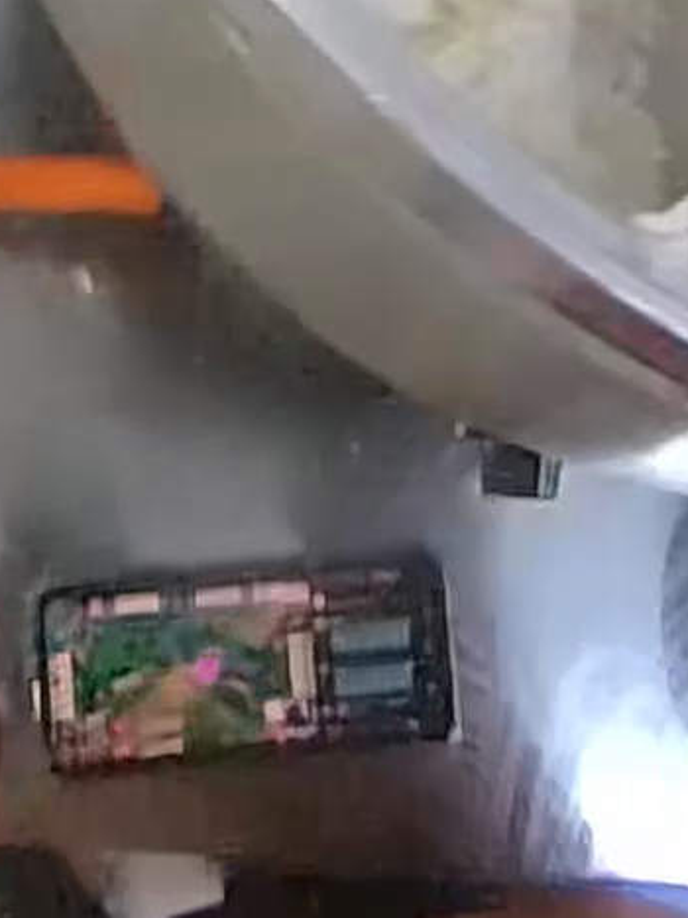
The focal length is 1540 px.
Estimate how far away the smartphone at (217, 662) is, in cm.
60.1
